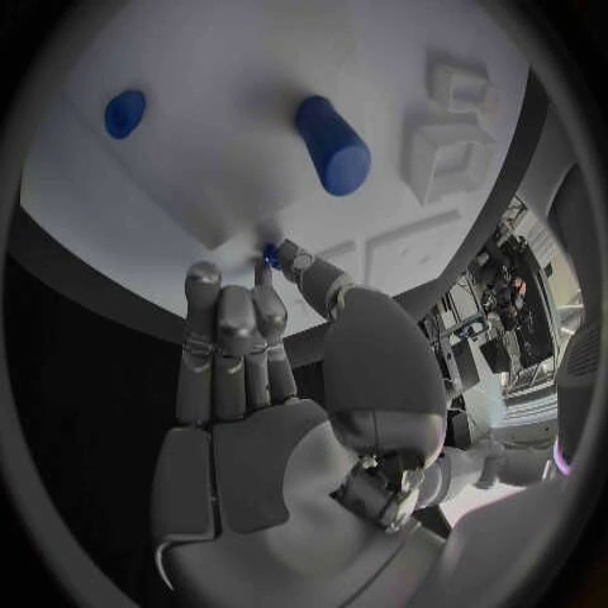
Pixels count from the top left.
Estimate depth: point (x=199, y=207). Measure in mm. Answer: 78 millimeters
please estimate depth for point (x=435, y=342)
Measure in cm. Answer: 106 centimeters
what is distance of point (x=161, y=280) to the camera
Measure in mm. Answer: 127 millimeters
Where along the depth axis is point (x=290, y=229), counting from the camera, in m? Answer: 0.12 meters
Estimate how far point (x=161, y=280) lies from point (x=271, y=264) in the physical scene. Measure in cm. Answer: 11 centimeters
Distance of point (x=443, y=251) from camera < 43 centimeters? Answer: yes
